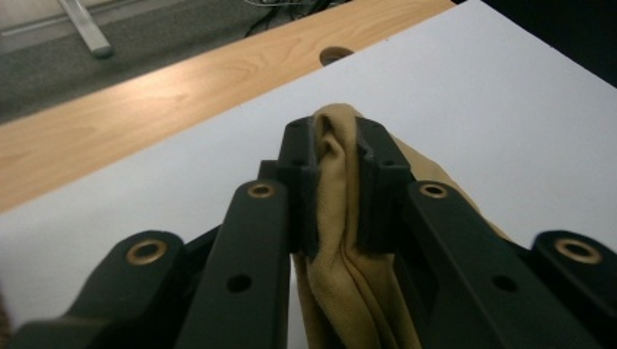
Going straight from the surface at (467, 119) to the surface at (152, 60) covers 121.7 centimetres.
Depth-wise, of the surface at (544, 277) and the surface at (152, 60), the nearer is the surface at (544, 277).
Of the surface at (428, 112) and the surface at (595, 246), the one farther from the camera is the surface at (428, 112).
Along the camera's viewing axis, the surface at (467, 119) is 31.5 centimetres out.
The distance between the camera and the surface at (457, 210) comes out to 7.2 centimetres.
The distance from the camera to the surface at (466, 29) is 41.1 centimetres.
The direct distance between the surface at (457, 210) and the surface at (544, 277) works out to 2.0 centimetres.
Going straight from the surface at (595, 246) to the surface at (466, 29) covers 42.9 centimetres.
